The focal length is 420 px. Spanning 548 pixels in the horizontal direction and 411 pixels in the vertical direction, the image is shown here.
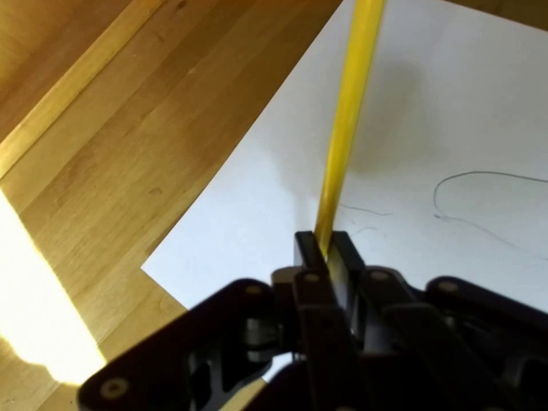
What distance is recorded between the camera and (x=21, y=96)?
0.29 m

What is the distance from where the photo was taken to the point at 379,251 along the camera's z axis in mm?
205

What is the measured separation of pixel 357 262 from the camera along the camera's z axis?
0.466 feet

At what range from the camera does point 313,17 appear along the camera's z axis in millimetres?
260

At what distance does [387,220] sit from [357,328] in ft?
0.31

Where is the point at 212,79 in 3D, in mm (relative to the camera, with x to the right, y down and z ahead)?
(-40, -82, 270)

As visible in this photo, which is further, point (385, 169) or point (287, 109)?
point (287, 109)

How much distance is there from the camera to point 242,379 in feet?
0.38

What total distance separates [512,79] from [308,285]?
16.1 cm

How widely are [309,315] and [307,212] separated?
0.12 metres

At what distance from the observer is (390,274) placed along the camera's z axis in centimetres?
13.2

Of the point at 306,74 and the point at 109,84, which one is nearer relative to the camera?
the point at 306,74

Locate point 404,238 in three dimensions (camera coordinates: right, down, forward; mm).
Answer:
(62, 16, 203)

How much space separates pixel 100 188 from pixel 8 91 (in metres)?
0.11

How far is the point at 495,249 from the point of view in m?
0.19

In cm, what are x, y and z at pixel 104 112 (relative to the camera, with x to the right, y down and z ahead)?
(-12.0, -6.6, 29.1)

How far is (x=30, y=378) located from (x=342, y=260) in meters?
0.21

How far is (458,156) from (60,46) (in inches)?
10.85

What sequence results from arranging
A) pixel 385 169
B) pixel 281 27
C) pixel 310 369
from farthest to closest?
pixel 281 27
pixel 385 169
pixel 310 369

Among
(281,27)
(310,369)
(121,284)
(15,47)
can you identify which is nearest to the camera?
(310,369)

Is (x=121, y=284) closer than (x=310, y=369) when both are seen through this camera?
No

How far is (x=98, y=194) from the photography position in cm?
27.0

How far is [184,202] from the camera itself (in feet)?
0.81
